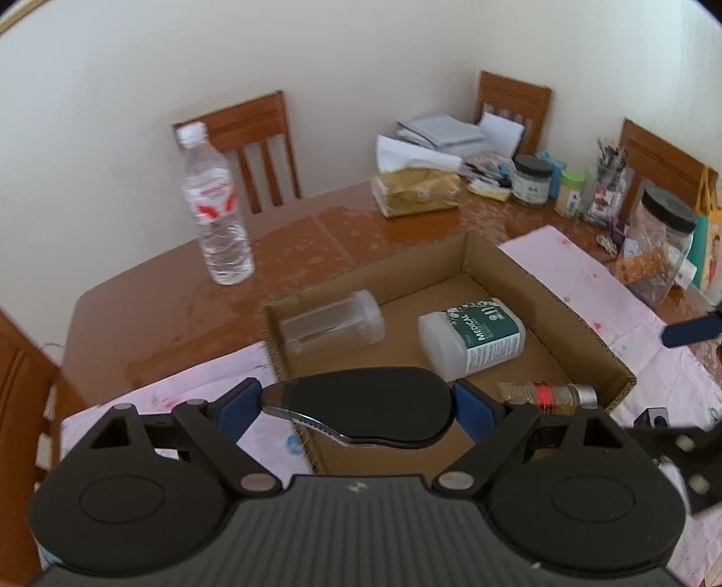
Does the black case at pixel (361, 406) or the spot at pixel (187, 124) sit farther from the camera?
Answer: I think the spot at pixel (187, 124).
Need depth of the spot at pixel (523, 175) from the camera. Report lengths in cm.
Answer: It's roughly 49.2 cm from the lens.
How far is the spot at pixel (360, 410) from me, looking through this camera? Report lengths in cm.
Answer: Depth: 12.6 cm.
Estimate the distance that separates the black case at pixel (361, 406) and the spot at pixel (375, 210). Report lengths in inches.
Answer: Somewhere around 18.2 in.
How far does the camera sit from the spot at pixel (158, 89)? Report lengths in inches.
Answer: It's 29.7 in away.
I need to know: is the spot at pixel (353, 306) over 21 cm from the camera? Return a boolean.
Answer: true
